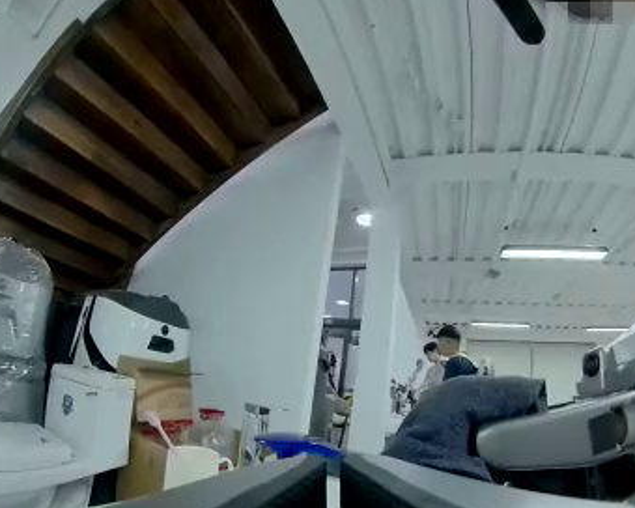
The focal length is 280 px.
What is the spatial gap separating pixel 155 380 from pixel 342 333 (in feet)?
16.493

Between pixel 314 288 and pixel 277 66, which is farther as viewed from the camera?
pixel 277 66

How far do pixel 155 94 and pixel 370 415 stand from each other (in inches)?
94.40

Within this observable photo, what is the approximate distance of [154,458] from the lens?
0.733m

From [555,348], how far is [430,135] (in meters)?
4.670

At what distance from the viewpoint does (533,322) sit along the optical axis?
376.8 cm

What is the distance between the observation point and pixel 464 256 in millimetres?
3504

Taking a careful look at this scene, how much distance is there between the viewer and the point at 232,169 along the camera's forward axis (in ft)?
6.208

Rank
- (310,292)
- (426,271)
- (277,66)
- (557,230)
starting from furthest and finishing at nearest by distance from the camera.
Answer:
(426,271) → (557,230) → (277,66) → (310,292)

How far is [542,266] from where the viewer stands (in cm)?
311.0

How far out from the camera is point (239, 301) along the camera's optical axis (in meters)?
1.541

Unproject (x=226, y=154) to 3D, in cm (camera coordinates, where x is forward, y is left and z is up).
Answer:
(184.7, 59.0, 67.1)

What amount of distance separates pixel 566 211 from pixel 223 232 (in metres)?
3.108

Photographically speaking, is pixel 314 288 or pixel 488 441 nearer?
pixel 488 441

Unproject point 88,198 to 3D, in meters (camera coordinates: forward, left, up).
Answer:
(1.570, 1.444, 0.415)

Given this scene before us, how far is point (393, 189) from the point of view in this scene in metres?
2.348

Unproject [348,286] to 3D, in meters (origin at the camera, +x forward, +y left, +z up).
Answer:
(5.338, -0.586, -0.613)

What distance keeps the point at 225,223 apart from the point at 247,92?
83.4cm

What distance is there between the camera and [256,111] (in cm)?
176.8

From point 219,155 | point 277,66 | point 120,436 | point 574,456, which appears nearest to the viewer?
point 574,456

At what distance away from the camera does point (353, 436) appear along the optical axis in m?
1.719

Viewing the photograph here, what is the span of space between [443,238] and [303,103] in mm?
2240

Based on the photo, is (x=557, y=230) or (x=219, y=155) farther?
(x=557, y=230)
